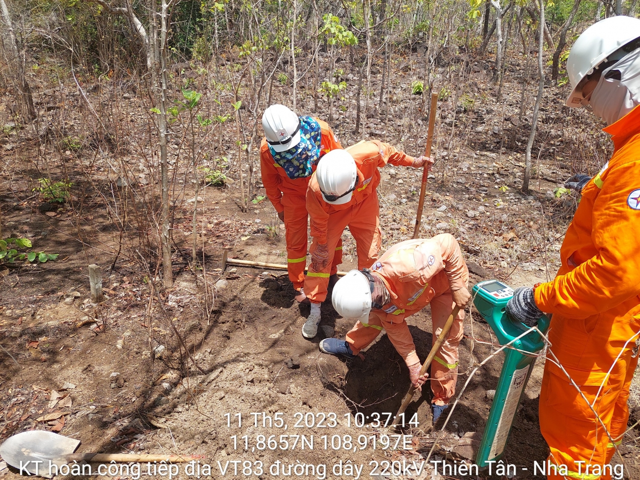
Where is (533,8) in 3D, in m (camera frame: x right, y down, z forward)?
(6.21, -6.72, 11.50)

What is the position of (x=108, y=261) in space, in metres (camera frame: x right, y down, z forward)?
(-2.07, 0.21, 3.87)

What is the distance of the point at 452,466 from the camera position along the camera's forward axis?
2.28 metres

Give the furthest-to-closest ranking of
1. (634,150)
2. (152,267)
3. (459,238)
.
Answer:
(459,238) > (152,267) > (634,150)

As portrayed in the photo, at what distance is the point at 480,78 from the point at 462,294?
1049cm

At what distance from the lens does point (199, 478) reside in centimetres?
213

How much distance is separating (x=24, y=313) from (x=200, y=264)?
144cm

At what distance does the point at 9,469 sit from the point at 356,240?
8.49ft

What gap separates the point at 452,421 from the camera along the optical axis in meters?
2.64

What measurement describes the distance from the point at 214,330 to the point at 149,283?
0.86 m

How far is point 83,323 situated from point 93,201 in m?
2.56

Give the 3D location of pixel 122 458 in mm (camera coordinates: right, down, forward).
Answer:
(-1067, 1176, 2135)

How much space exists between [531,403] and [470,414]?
41cm

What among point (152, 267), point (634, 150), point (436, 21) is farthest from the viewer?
point (436, 21)

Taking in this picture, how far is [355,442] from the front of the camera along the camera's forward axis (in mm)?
2404

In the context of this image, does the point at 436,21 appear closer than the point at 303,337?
No

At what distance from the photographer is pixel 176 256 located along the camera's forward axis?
161 inches

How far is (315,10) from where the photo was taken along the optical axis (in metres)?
6.60

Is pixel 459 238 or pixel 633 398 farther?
pixel 459 238

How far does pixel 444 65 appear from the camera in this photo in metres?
11.4

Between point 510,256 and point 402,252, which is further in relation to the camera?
point 510,256

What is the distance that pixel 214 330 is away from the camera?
3.18 m

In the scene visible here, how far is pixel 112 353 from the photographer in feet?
9.35
